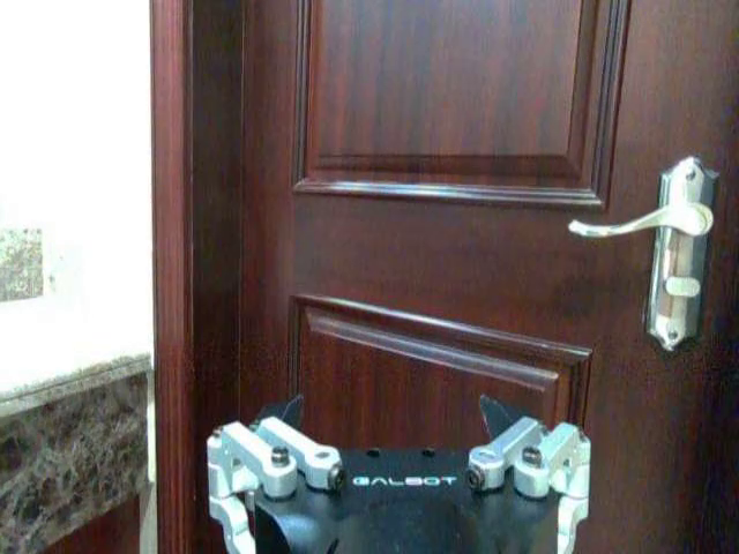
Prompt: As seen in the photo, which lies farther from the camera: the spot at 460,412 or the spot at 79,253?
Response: spot at 79,253

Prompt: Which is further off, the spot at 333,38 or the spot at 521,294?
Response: spot at 333,38

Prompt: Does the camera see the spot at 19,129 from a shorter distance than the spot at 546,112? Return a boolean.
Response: False

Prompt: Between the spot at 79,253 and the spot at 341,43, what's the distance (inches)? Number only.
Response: 23.4

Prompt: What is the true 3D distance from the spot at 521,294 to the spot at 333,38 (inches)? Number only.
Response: 15.5

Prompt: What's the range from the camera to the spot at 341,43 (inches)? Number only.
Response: 22.4

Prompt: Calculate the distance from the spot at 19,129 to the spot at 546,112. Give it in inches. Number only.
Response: 38.2

